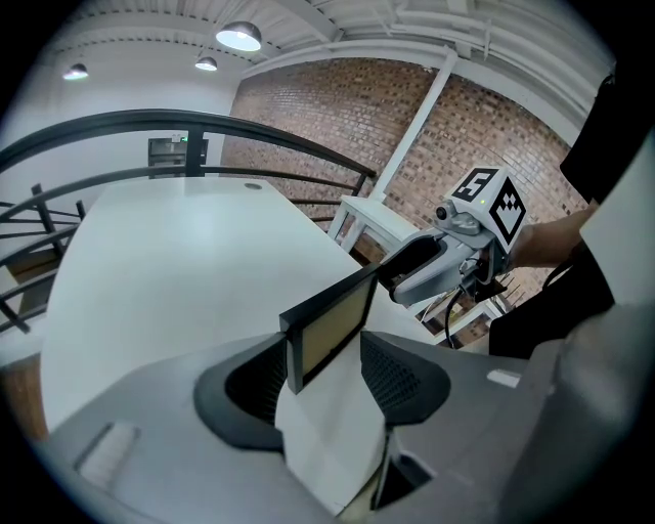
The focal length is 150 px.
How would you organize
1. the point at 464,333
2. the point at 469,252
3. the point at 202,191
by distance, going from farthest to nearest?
the point at 464,333
the point at 202,191
the point at 469,252

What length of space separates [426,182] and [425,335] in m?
1.506

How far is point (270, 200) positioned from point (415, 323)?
0.538m

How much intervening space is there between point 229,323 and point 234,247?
15.3 centimetres

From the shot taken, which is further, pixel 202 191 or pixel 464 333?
pixel 464 333

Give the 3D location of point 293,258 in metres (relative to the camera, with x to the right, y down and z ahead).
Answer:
(-0.071, 0.000, 0.309)

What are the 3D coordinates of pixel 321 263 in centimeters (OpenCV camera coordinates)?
(-1.3, 1.1, 33.3)

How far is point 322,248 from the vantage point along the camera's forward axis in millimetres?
380

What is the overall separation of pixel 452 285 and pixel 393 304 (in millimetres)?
206

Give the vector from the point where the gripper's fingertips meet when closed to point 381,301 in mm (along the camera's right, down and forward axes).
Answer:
(107, 39, 205)

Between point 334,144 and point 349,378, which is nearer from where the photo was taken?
point 349,378

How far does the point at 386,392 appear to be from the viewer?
65 millimetres

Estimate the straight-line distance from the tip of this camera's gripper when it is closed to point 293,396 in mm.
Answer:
110

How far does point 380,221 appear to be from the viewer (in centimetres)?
82.3

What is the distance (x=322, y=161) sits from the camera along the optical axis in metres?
1.914

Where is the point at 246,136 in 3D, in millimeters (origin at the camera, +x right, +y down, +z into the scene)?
(-365, -547, 534)

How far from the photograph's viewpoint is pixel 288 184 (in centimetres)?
244.7

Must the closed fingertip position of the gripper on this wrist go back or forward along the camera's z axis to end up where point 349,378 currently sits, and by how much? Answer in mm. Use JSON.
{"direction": "forward", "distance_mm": 61}

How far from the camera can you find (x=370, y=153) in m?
1.487

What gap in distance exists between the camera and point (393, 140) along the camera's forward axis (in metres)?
1.302

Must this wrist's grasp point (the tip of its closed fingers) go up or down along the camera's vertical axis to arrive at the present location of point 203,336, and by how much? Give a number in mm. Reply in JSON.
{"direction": "down", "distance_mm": 38}

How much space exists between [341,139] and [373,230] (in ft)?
4.985

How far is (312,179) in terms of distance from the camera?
3.354 ft

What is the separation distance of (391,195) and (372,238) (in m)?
0.519

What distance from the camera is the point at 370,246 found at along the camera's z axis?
1756 millimetres

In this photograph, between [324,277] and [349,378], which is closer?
[349,378]

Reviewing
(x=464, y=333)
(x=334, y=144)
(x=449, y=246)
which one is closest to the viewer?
(x=449, y=246)
